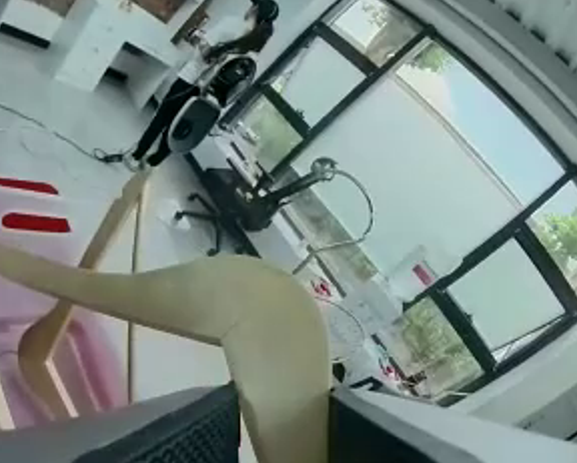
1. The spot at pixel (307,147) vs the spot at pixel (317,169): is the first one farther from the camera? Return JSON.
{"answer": true}
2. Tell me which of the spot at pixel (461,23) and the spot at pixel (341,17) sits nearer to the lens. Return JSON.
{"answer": "spot at pixel (461,23)"}
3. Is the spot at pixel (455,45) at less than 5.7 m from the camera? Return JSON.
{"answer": true}
